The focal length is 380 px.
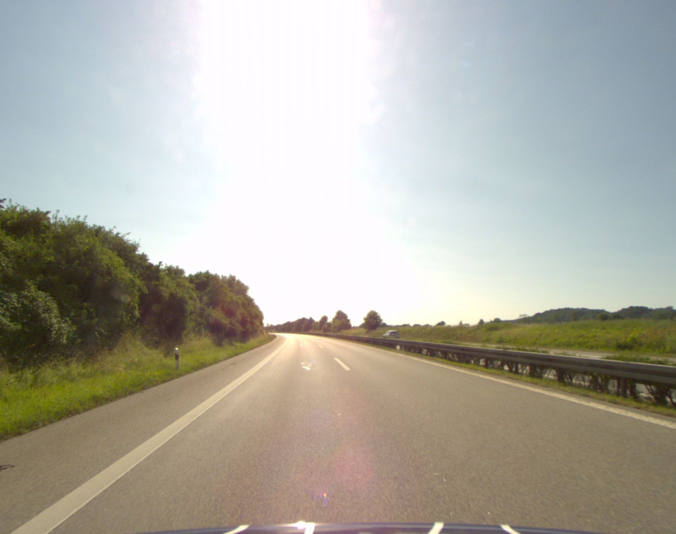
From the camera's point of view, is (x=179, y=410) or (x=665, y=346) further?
(x=665, y=346)

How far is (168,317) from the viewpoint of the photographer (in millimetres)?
26815

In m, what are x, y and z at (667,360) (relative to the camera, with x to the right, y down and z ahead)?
(17.12, 5.01, 20.53)

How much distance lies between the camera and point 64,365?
42.0ft

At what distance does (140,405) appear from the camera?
26.9ft

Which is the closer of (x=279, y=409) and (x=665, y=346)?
(x=279, y=409)

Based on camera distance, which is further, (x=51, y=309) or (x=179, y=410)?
(x=51, y=309)

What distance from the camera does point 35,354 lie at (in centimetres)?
1201

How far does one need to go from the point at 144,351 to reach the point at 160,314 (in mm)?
5116

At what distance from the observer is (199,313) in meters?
35.5

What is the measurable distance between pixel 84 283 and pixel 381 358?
15.2 meters

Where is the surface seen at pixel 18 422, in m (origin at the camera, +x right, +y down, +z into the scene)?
(-5.56, 2.64, 5.81)

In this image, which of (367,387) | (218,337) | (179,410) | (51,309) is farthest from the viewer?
(218,337)

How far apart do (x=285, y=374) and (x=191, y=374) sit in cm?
369

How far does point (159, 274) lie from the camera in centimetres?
2578

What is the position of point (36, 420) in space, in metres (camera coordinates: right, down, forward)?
(-5.39, 2.69, 6.02)

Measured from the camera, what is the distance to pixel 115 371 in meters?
14.5

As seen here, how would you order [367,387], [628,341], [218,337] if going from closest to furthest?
[367,387]
[628,341]
[218,337]

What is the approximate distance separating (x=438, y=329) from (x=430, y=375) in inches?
2307

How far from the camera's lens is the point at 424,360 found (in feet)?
59.8

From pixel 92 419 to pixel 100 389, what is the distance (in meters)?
2.76

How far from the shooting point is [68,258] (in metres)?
16.6

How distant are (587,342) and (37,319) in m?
36.7
